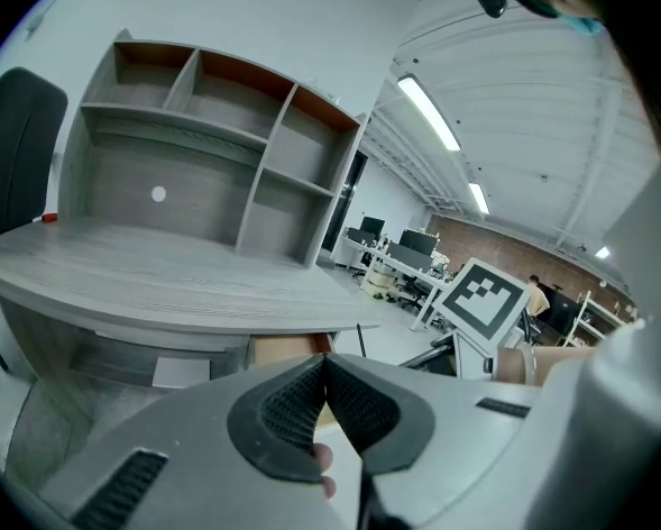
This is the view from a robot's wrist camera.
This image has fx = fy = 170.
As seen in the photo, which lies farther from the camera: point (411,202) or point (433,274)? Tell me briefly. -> The more distant is point (411,202).
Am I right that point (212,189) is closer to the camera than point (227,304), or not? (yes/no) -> no
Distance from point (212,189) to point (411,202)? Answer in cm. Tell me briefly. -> My estimate is 509 cm.
